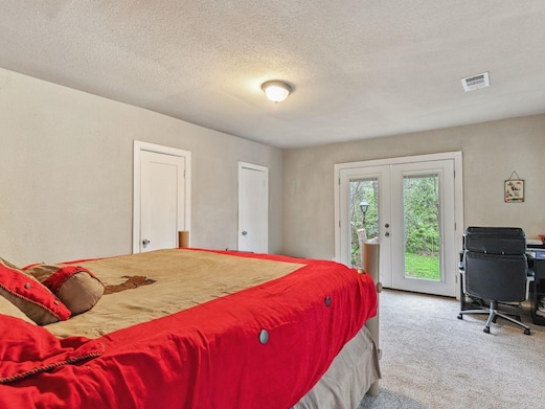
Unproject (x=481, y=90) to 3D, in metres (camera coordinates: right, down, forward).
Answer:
(2.05, -1.11, 2.83)

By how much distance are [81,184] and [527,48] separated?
3961 millimetres

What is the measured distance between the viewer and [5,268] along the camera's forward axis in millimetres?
1077

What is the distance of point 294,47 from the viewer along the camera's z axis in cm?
215

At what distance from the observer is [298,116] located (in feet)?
12.4

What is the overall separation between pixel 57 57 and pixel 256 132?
2.58 m

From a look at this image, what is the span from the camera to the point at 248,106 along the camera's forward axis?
11.3 feet

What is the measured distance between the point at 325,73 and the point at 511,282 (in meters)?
2.64

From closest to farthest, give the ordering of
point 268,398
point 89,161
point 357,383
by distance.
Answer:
point 268,398
point 357,383
point 89,161

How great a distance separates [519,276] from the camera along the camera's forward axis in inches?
109

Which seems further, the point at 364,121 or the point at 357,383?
the point at 364,121

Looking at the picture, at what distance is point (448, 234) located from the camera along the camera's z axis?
4.14 meters

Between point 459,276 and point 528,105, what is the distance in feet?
7.27

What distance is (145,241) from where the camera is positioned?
3651 millimetres

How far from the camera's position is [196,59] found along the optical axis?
239 cm

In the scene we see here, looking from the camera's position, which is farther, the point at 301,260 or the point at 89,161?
the point at 89,161

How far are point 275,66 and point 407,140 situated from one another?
2905 mm

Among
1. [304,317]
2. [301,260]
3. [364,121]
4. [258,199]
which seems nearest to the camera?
[304,317]

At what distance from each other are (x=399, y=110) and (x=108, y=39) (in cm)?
289

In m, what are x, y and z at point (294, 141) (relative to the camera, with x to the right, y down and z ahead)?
(0.39, -1.07, 5.17)

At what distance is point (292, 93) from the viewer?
3.02 meters

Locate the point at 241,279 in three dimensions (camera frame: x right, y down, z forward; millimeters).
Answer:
(-159, 394, 1627)

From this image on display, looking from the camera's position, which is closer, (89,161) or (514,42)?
(514,42)
